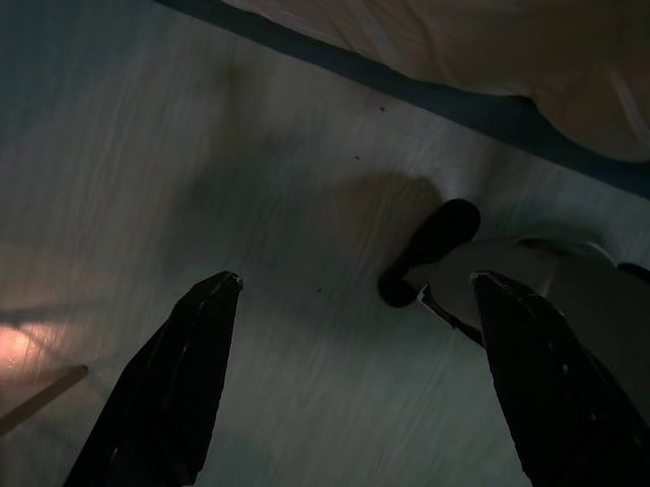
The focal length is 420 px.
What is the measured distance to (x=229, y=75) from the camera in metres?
0.58

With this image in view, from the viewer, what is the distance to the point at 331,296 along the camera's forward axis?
0.62 meters

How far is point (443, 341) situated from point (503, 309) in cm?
54.7

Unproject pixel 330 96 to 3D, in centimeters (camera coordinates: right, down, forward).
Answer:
(0.2, -20.2, 57.4)

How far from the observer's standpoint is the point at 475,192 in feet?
1.90

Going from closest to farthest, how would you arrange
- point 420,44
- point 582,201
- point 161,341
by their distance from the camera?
point 161,341
point 420,44
point 582,201

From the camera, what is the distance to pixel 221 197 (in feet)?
2.00

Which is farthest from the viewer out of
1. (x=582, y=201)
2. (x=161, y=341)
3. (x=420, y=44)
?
(x=582, y=201)

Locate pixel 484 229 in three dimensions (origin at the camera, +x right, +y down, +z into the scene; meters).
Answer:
(0.221, -0.018, 0.585)

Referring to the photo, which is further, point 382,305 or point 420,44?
point 382,305

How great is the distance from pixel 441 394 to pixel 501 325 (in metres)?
0.59

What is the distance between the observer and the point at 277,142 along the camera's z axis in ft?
1.94

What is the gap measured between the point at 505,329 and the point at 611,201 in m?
0.58

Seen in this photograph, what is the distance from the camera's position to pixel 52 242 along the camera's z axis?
63.8 centimetres

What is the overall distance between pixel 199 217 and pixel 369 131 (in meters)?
0.28

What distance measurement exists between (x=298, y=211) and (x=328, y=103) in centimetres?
15.7

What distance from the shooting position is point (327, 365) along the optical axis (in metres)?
0.64

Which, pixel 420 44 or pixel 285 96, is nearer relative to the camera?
pixel 420 44

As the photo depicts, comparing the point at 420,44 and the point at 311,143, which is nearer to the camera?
the point at 420,44

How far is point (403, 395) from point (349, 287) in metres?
0.19

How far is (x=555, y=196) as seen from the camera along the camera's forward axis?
0.57 meters

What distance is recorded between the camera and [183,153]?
60.4 centimetres

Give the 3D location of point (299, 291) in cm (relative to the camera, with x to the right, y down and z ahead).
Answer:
(-4.4, 7.4, 62.2)
